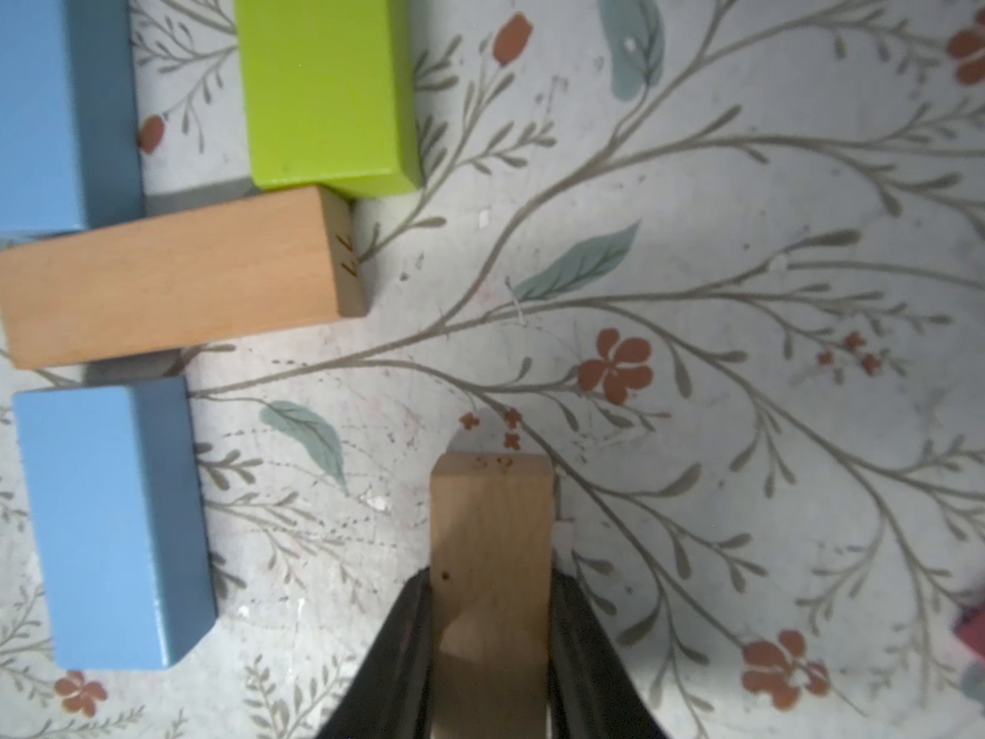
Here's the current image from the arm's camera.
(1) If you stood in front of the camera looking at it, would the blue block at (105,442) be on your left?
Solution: no
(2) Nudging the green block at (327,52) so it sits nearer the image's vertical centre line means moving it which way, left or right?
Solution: right
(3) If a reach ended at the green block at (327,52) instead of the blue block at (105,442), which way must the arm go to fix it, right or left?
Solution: left
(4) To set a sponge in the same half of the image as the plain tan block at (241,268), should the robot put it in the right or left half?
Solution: left
